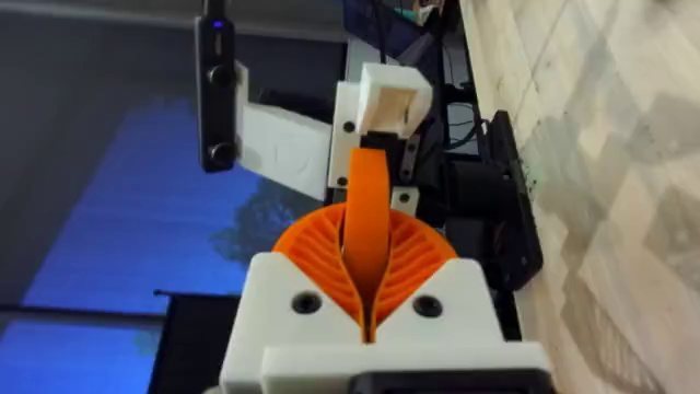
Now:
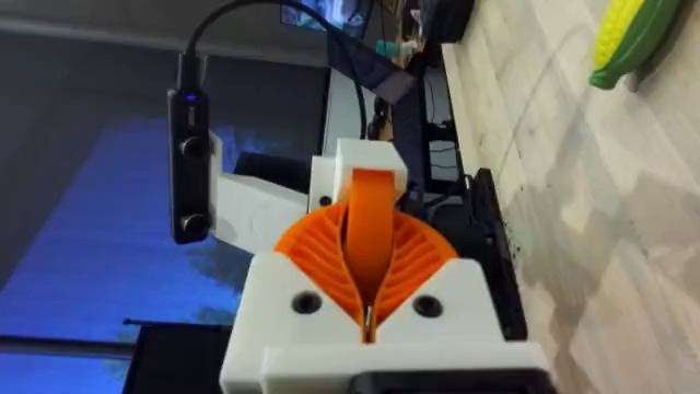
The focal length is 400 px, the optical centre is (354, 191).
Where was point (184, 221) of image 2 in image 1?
[211, 150]
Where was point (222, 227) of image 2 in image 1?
[248, 156]
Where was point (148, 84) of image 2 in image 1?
[167, 64]
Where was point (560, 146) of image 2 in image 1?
[578, 72]
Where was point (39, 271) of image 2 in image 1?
[73, 246]
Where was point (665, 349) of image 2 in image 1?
[678, 247]
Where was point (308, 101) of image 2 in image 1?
[326, 76]
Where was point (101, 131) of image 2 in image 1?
[124, 111]
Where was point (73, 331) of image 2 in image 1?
[107, 301]
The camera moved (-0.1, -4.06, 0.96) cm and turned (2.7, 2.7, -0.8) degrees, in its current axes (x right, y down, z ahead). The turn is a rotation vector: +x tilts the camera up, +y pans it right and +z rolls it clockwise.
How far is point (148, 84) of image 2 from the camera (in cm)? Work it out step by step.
Same point in image 1: (167, 64)
Lens distortion: small
With the camera's turn undone = (167, 64) rotated by (-2.7, -2.7, 0.8) degrees = (148, 79)
Parallax in y = 79 − 84 = -5 px, too small to triangulate
Depth ≈ 278.9 cm
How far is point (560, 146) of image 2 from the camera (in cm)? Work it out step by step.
Same point in image 1: (578, 72)
Lens distortion: small
With the camera's turn undone = (578, 72) rotated by (-2.7, -2.7, 0.8) degrees = (553, 98)
Parallax in y = 98 − 146 = -48 px
Pixels from centre = 98 − 191 = -93 px
Depth = (focal length × move down − pixels from centre × move ahead) ÷ parallax = (400 × (-4.06) − (-93) × 0.96) ÷ (-48) = (-1624 − (-89.28)) ÷ (-48) = -1534.72 ÷ (-48) = 32.0 cm
